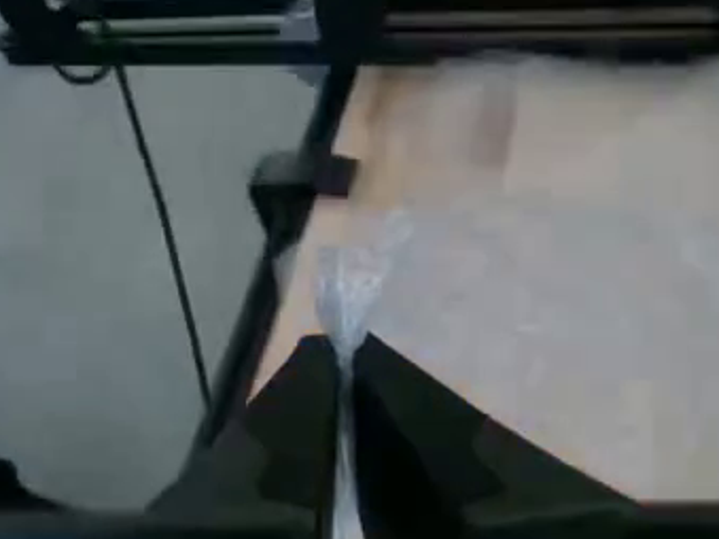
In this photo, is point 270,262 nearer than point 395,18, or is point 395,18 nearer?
point 270,262

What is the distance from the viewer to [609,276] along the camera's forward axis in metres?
0.34

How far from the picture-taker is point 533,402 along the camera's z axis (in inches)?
12.18

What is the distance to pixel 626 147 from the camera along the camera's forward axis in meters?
0.38

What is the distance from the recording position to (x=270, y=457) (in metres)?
0.07

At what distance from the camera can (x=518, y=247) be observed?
0.35m

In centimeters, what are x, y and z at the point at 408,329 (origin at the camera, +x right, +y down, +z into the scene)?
(2.2, 2.9, 33.8)

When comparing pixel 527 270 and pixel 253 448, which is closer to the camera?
pixel 253 448

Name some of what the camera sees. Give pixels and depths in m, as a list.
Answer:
- bubble wrap (664, 272): 0.333 m

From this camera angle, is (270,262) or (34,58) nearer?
(270,262)

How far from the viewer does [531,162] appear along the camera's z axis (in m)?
0.39

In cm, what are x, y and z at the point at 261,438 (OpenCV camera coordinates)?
(-1.0, 1.7, 6.9)

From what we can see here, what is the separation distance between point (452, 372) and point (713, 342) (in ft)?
0.36

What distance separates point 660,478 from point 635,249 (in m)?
0.11

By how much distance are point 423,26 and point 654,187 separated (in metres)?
0.18

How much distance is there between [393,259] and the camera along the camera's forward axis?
0.36 m

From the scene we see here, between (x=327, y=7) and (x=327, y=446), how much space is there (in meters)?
0.39

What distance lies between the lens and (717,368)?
1.003ft
